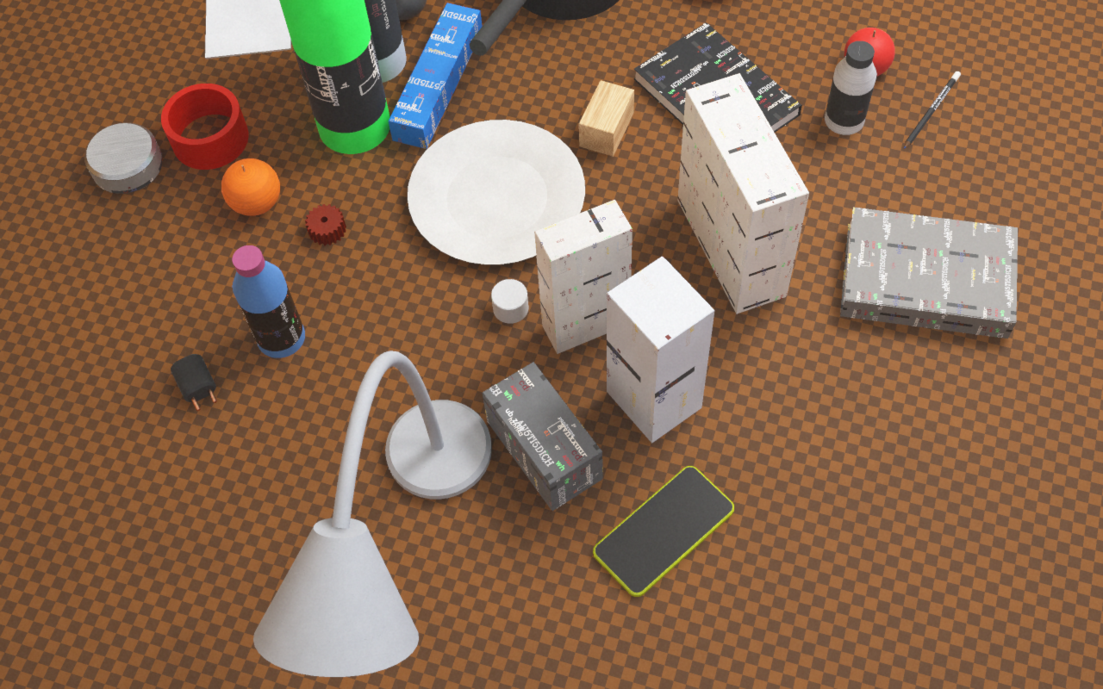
Please report the distance between the lens and the plug seen at [194, 379].
(A) 39ft (B) 10ft (C) 5ft (D) 19ft
(C) 5ft

If I'm looking through this camera, how far away is the bottle seen at [851, 90]?
(A) 11ft (B) 5ft
(B) 5ft

Verify: width of the block seen at [606, 118] > 0.069ft?
(A) No (B) Yes
(B) Yes

